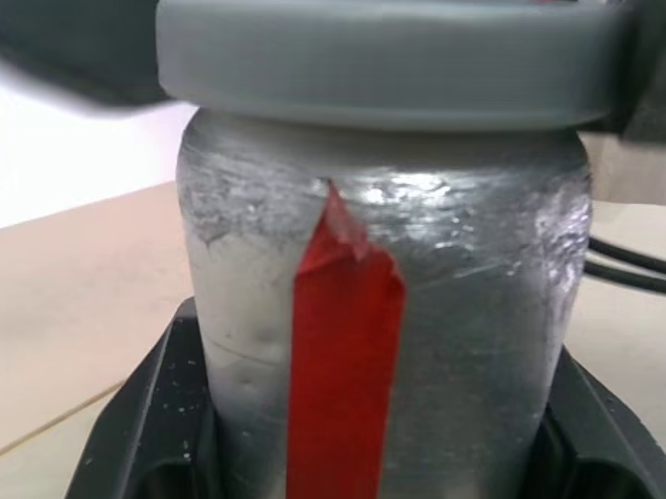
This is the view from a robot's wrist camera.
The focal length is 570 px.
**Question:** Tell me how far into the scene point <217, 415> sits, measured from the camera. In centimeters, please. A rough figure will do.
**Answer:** 6 cm

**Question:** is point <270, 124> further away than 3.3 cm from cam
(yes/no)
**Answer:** Yes

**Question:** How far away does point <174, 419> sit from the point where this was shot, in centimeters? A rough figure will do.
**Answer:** 6 cm

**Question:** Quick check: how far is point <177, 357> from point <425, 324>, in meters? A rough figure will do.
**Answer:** 0.03 m

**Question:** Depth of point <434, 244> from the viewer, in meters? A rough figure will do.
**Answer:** 0.06 m

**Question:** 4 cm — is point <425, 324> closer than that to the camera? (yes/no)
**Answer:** No

